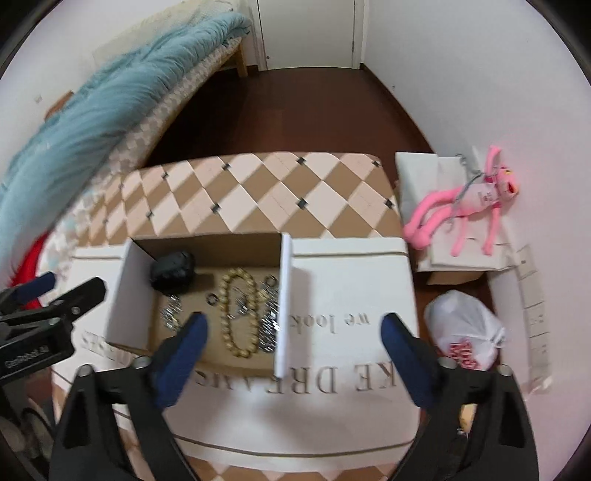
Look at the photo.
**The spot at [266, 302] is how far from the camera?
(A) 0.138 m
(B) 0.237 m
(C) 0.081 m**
B

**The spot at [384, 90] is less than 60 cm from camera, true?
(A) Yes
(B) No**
B

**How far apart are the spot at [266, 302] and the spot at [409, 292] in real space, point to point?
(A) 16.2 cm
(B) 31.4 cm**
A

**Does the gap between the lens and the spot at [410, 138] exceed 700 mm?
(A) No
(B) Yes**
B

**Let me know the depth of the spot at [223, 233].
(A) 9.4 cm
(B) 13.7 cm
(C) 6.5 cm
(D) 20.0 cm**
D

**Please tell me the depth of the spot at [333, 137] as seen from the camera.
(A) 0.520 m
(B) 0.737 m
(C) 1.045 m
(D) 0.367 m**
C

